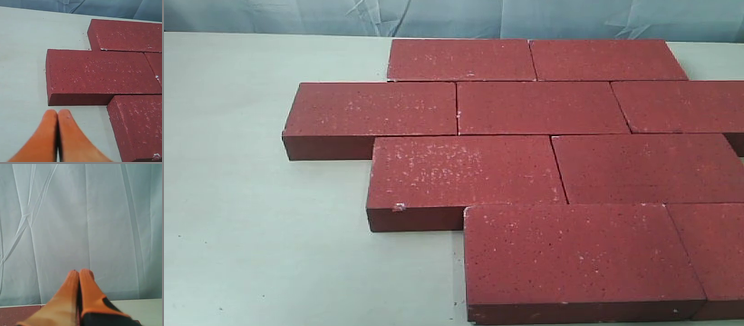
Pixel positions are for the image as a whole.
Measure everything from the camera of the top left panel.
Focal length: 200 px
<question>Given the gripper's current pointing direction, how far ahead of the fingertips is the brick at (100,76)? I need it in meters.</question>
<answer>Roughly 0.287m.</answer>
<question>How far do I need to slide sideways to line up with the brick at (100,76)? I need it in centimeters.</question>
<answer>That's 9.3cm right.</answer>
